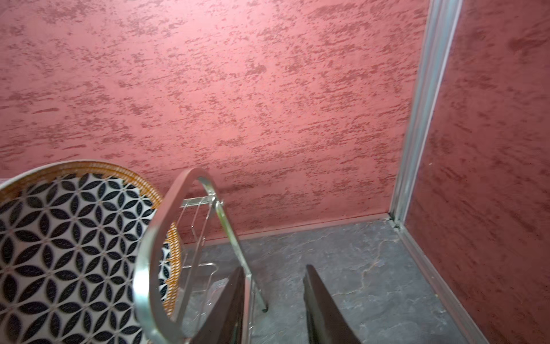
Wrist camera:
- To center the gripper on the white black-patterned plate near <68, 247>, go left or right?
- Left.
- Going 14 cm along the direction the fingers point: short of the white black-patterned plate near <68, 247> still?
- Nope.
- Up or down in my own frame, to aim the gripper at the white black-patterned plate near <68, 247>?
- Down.
